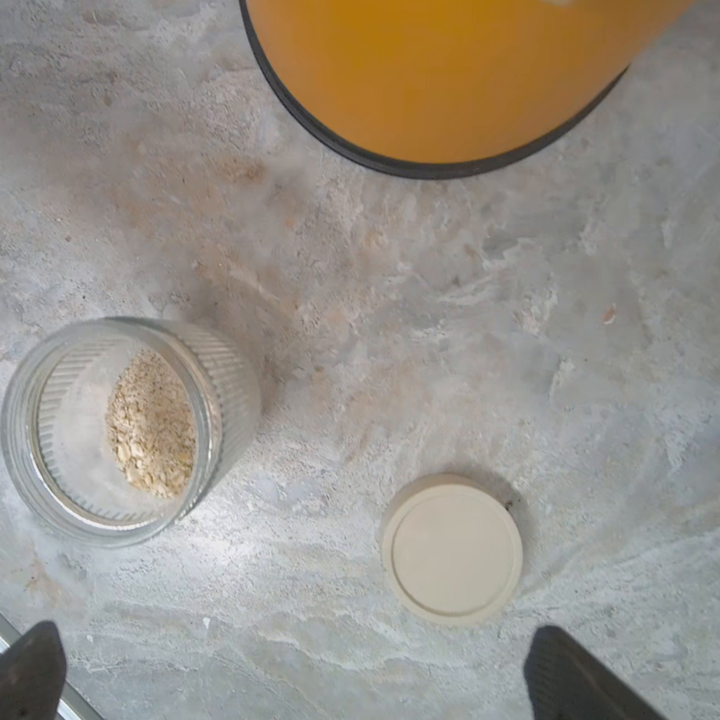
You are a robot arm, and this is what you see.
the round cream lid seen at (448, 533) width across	8.1 cm
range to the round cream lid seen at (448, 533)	28.0 cm
